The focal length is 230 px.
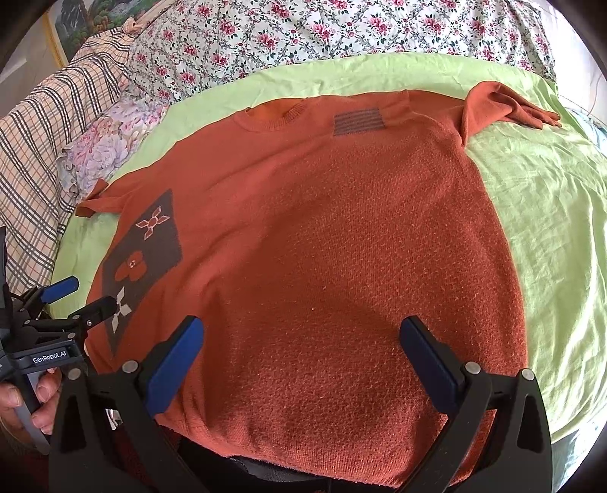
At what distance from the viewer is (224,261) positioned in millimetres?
190

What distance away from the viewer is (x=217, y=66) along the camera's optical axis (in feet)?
1.580

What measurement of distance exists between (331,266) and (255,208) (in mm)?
108

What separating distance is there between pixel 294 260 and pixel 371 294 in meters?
0.064

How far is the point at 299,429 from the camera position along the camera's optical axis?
0.103m

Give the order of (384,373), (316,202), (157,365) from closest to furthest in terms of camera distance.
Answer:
(157,365), (384,373), (316,202)

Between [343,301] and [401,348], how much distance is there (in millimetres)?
46

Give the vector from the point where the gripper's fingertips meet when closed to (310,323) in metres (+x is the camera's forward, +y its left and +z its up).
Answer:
(0.009, -0.004, -0.008)

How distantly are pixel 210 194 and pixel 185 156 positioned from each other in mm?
143

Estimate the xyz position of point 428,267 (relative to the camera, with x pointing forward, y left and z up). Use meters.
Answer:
(0.130, -0.079, -0.011)

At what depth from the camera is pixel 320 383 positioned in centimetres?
11.6

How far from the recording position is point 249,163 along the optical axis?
0.266 m

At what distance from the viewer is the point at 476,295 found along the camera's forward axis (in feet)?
0.348

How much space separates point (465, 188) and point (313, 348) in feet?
0.559

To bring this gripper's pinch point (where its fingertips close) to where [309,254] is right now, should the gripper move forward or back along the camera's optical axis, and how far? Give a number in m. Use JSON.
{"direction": "forward", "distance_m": 0.042}

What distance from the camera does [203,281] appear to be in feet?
0.613

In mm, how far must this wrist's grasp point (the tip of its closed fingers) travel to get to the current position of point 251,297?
51

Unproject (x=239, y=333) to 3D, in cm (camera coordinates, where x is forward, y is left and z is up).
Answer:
(15.1, 4.2, -5.7)

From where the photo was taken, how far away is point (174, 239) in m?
0.228

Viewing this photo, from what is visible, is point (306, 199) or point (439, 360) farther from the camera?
point (306, 199)

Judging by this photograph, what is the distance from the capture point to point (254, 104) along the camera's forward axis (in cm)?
43.9

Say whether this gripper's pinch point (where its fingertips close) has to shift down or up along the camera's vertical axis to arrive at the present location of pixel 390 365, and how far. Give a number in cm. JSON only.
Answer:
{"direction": "down", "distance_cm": 2.5}

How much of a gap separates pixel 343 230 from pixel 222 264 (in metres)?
0.103

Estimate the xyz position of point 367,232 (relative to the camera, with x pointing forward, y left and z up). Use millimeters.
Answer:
(163, -47, 13)

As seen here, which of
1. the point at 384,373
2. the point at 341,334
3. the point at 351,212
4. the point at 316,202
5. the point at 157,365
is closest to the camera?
the point at 157,365

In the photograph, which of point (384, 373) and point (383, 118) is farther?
point (383, 118)

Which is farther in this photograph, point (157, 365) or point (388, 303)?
point (388, 303)
